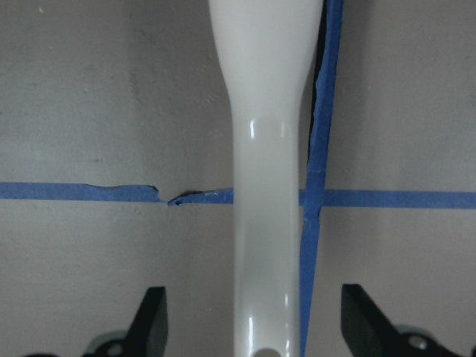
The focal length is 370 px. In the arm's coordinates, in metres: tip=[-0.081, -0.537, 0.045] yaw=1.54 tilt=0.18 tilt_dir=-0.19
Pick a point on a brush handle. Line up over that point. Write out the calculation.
Brush handle: pixel (264, 17)
Spot straight below the gripper: (252, 300)
Gap right in the image: about 0.004 m
Gap up in the image: about 0.113 m
Image right, in the arm's axes = (cos(yaw), sin(yaw)) = (cos(1.54), sin(1.54)) = (0.031, 1.000)
Image up, in the arm's axes = (-sin(yaw), cos(yaw)) = (-1.000, 0.031)
Move = gap right * image right + gap up * image up = 0.004 * (0.031, 1.000) + 0.113 * (-1.000, 0.031) = (-0.113, 0.008) m
Target = tip + move = (-0.081, -0.537) + (-0.113, 0.008) = (-0.194, -0.529) m
Length of the move = sqrt((-0.113)^2 + 0.008^2) = 0.113 m
Lined up before the move (within 0.02 m)? 0.113 >= 0.02, so no
